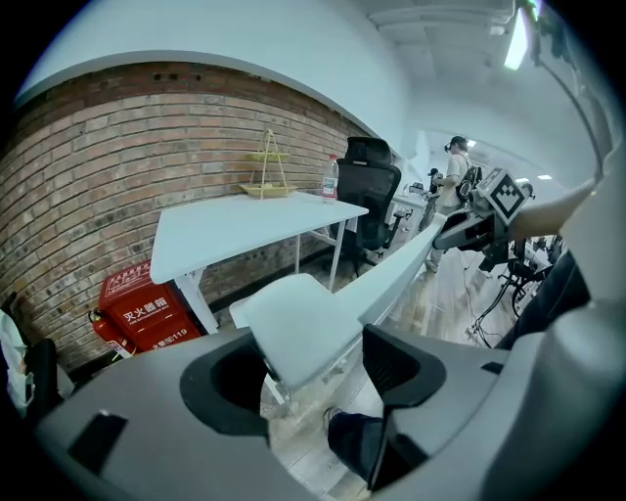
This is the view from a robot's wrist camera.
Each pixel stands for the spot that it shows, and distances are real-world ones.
The vector from the spot at 238,152 to the spot at 442,218 has a length of 90.9 centimetres.
The distance of the spot at 269,214 from the spot at 422,205 is about 169.4 centimetres.
Between the spot at 228,302 and the spot at 442,218, the one that lies farther from the camera is the spot at 228,302.
Depth-wise, of the spot at 324,259 and the spot at 238,152, the nearer is the spot at 238,152.
